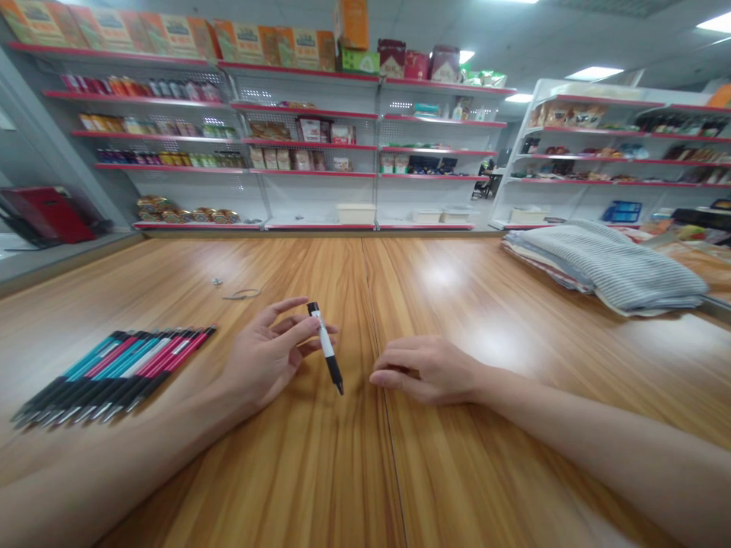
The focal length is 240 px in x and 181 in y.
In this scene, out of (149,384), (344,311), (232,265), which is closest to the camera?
(149,384)

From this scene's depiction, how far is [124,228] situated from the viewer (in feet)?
9.461

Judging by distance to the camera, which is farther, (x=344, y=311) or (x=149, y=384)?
(x=344, y=311)

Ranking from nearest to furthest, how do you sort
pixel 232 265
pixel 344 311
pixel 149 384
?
pixel 149 384, pixel 344 311, pixel 232 265

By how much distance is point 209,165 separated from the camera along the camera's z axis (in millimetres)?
2412

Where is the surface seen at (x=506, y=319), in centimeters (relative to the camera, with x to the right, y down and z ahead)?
(23.0, 10.0, 36.5)

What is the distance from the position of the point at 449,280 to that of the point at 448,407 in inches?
12.61

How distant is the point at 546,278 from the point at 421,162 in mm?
2494

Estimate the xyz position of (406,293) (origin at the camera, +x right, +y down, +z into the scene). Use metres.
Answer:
(0.080, 0.050, 0.448)

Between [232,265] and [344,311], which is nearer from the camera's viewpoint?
[344,311]

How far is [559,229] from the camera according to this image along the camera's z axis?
1.763 ft

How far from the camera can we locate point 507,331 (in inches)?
13.28

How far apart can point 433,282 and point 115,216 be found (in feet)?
12.450

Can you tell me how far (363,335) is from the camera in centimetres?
34.0

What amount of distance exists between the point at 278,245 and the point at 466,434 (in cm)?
65.2

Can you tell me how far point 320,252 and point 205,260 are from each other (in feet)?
0.848

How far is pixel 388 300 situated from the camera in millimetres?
424

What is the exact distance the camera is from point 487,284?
0.478m

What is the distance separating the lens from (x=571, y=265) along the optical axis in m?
0.444

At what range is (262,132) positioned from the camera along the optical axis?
228.3 centimetres

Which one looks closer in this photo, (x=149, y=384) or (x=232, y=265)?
(x=149, y=384)

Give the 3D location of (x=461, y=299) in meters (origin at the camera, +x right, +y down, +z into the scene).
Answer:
(0.179, 0.064, 0.424)

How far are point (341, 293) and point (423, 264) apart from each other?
242 mm
